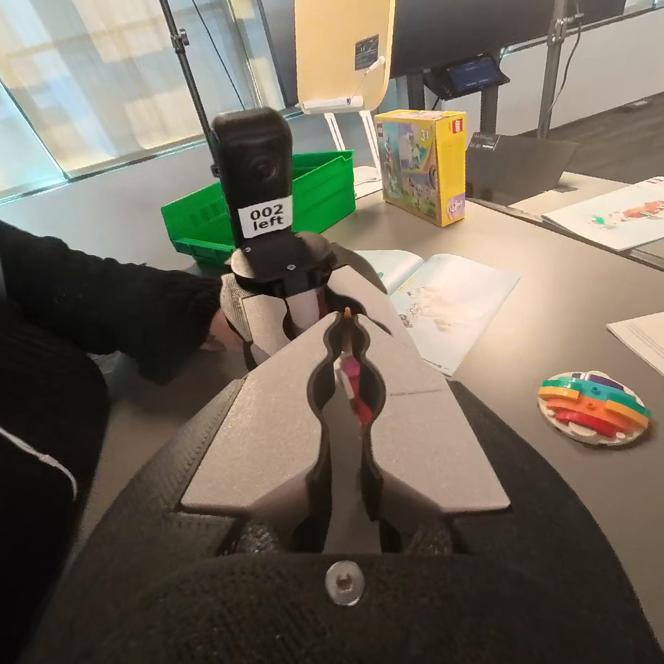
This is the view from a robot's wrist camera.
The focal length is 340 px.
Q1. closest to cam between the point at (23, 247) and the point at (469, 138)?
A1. point at (23, 247)

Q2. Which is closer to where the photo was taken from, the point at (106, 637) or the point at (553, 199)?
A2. point at (106, 637)

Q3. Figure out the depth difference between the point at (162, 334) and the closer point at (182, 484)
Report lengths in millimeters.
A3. 280

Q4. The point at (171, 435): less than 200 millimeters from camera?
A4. No.

